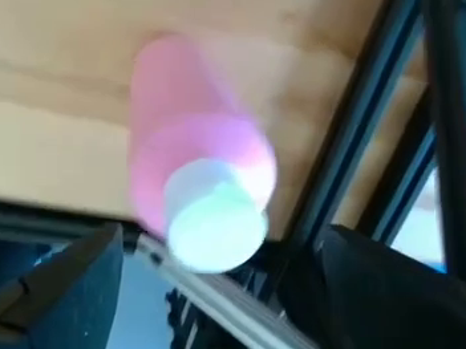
**Calculate the end-effector-frame translation, excluding approach, that aligns the gripper with the tall pink bottle. Give it in cm. Number only. Use signs: + is right and up.**
(-0.6, 1.3)

**In 3D, how far are the fingertips from the white cap in cm? Number only.**
1.0

**Is the tall pink bottle still farther away than 4 centimetres along the line the tool tip is pointing? True or false?**
false

